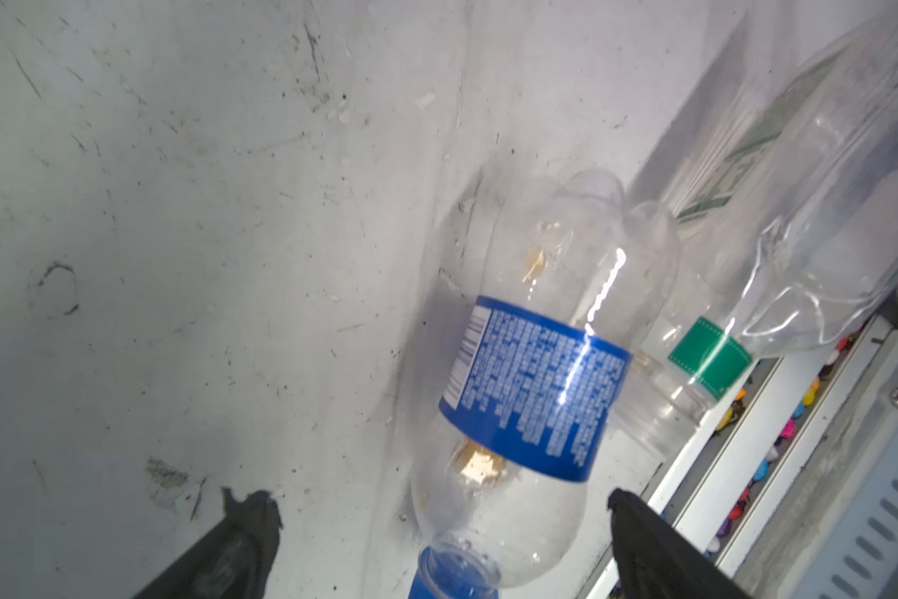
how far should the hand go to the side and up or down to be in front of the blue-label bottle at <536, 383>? Depth aside, aligning with the blue-label bottle at <536, 383> needs a move of 2.6 centimeters right and 2.3 centimeters up.
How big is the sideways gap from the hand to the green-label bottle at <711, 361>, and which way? The off-center distance of the green-label bottle at <711, 361> from the gripper centerline is 9.2 centimeters right.
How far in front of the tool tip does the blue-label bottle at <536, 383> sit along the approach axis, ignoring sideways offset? The approach depth from the fingertips to the blue-label bottle at <536, 383> is about 2.2 centimeters.
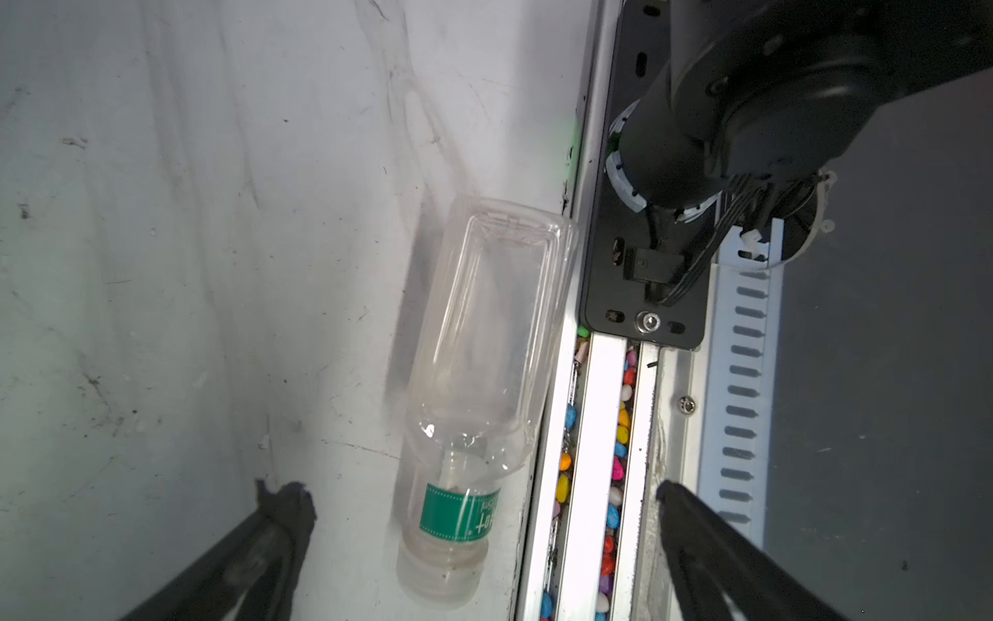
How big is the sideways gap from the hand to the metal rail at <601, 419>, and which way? The off-center distance of the metal rail at <601, 419> from the gripper centerline is 6.4 centimeters right.
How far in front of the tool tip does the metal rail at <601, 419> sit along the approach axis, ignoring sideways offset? The approach depth from the fingertips to the metal rail at <601, 419> is about 8.8 centimeters.
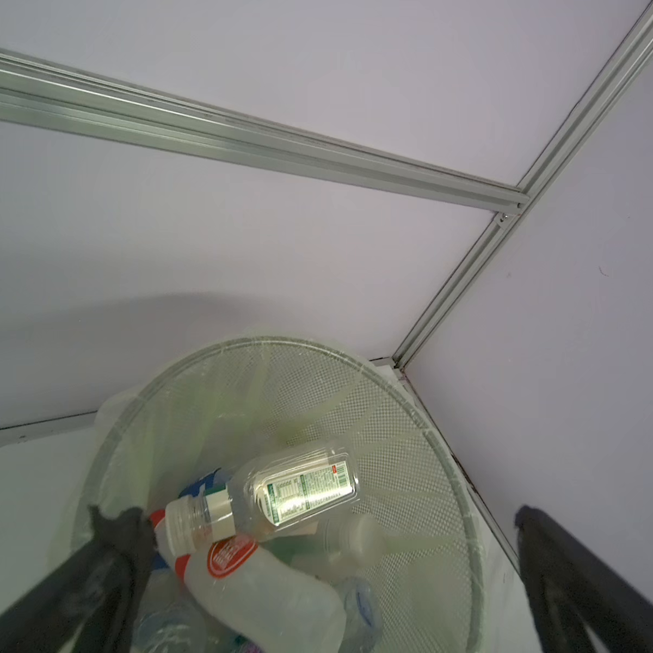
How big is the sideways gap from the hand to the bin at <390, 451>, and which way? The off-center distance of the bin at <390, 451> from the gripper centerline is 4.8 centimeters right.
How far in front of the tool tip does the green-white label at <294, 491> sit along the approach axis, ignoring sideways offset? The approach depth from the fingertips to the green-white label at <294, 491> is about 15.4 centimeters.
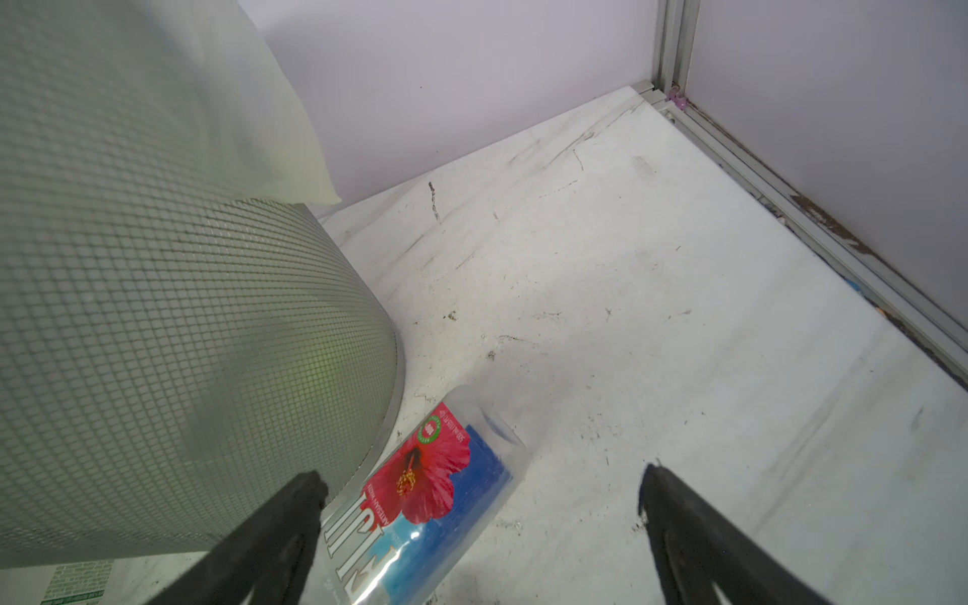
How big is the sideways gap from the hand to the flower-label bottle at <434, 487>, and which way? The off-center distance of the flower-label bottle at <434, 487> from the gripper centerline is 2.5 centimeters left.
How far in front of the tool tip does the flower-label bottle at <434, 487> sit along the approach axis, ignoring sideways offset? The approach depth from the fingertips to the flower-label bottle at <434, 487> is about 5.8 centimeters.
